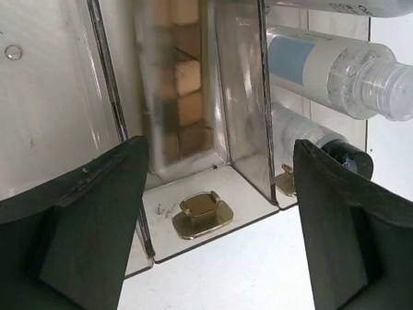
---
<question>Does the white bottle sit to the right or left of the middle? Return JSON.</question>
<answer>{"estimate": "right"}</answer>
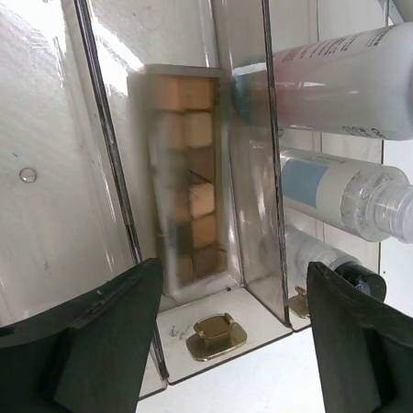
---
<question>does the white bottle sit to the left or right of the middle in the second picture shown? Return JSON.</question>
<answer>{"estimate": "right"}</answer>
